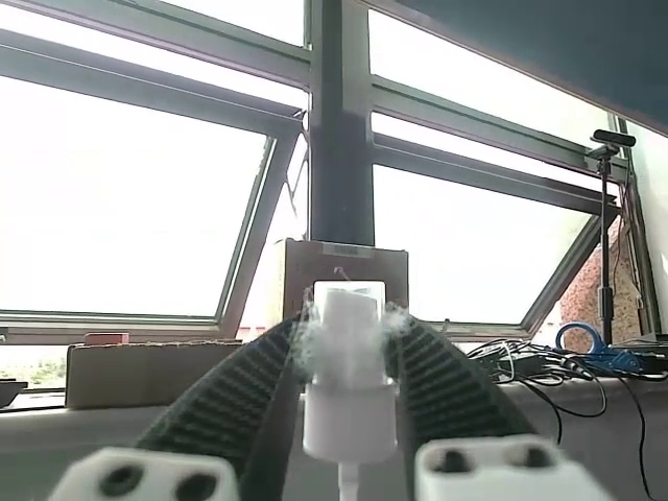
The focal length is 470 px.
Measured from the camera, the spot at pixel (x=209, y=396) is 9.8 centimetres away.
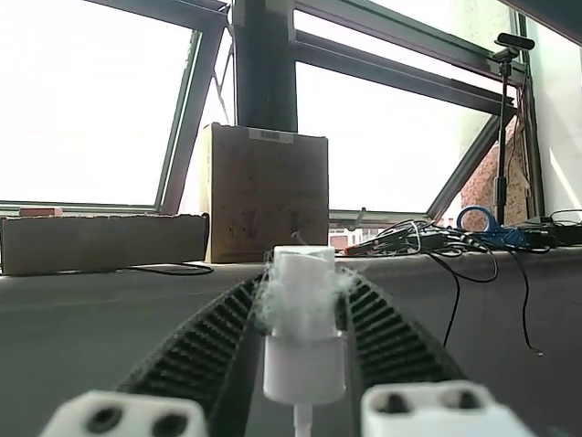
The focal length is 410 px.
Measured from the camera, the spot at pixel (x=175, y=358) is 9.4 centimetres away.
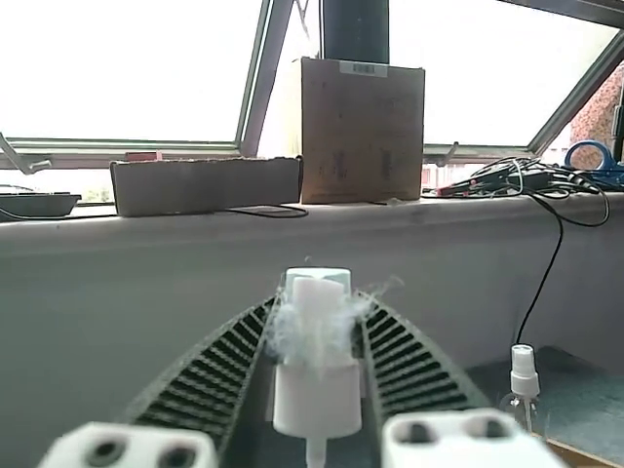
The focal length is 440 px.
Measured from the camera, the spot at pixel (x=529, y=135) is 169.9 centimetres away.
